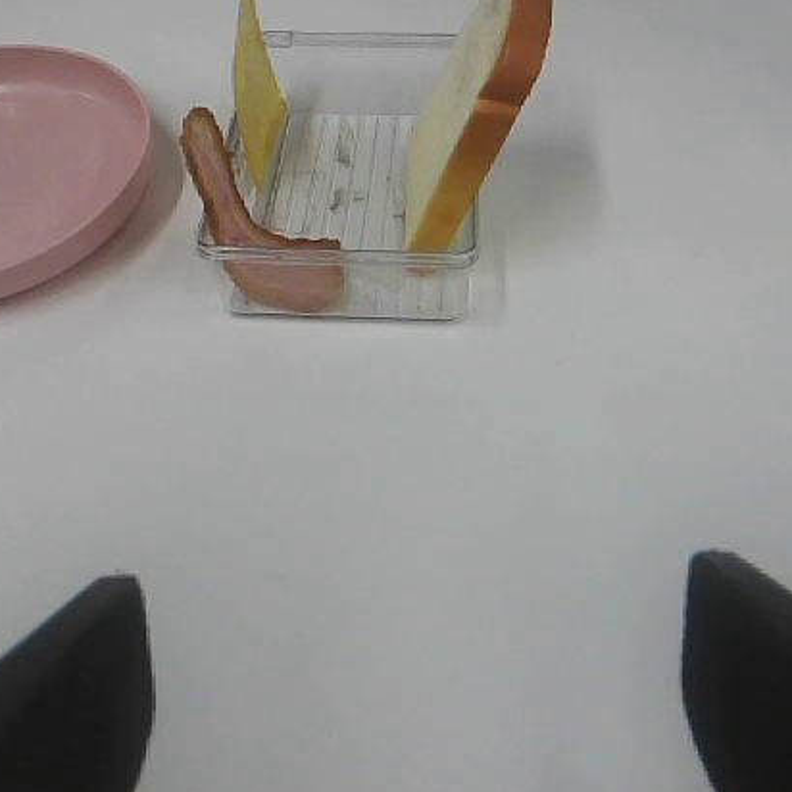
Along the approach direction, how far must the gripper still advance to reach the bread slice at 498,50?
33.5 centimetres or so.
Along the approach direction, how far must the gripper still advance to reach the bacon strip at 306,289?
35.1 centimetres or so.
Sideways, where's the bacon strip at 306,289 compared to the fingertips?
3.9 centimetres left or so.
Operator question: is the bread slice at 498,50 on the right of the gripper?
yes
